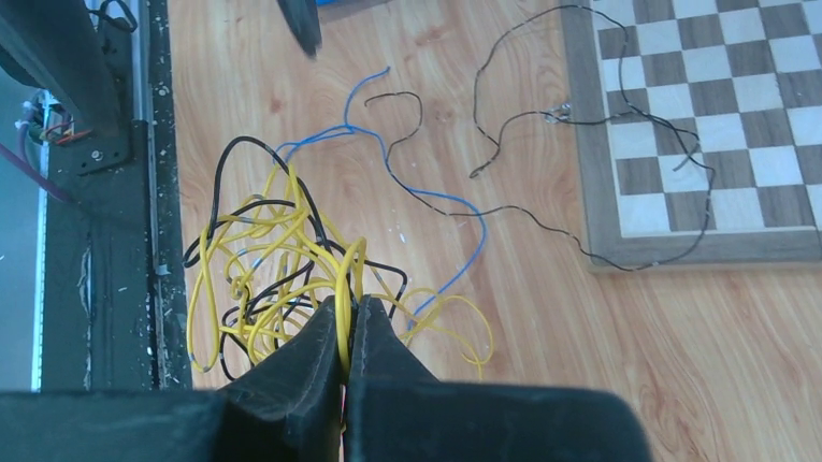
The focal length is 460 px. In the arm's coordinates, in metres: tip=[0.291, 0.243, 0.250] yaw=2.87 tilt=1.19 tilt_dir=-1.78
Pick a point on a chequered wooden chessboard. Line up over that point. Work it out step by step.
Chequered wooden chessboard: pixel (725, 56)
Where the gripper would land: (410, 365)
Gap right in the image ≈ 0.259 m
Gap up in the image ≈ 0.229 m
Image right, in the arm's axes = (cos(yaw), sin(yaw)) = (cos(2.87), sin(2.87)) = (-0.963, 0.268)
Image up, in the arm's axes = (-sin(yaw), cos(yaw)) = (-0.268, -0.963)
Move = gap right · image right + gap up · image up = 0.259 · (-0.963, 0.268) + 0.229 · (-0.268, -0.963) = (-0.311, -0.151) m
Target = tip + move = (0.291, 0.243) + (-0.311, -0.151) = (-0.020, 0.092) m
Length of the move = √((-0.311)² + (-0.151)²) = 0.346 m
Lined up already (within 0.02 m)? 0.346 ≥ 0.02, so no
